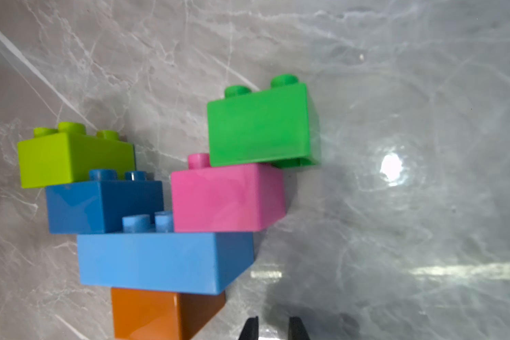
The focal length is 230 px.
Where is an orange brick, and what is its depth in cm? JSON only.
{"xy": [156, 318], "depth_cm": 8.3}
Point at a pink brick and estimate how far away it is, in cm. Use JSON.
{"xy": [232, 198], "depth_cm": 7.2}
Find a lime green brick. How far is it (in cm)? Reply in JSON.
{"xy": [59, 157], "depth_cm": 9.4}
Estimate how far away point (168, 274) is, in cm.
8.0
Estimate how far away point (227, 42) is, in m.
0.10
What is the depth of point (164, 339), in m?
0.08
